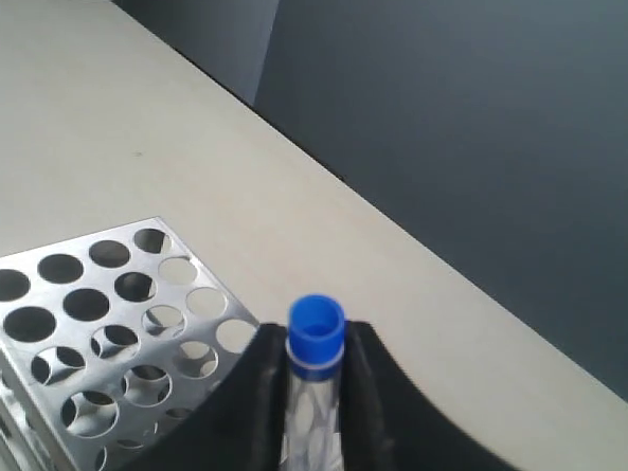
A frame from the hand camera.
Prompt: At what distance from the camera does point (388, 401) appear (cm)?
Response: 8.4

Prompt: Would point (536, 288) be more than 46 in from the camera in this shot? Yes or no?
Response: No.

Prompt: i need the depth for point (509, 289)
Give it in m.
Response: 0.812

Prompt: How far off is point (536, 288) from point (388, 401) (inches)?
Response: 30.2

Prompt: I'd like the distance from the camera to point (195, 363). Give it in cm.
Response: 25.5

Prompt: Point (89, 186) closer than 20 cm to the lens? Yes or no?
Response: No.

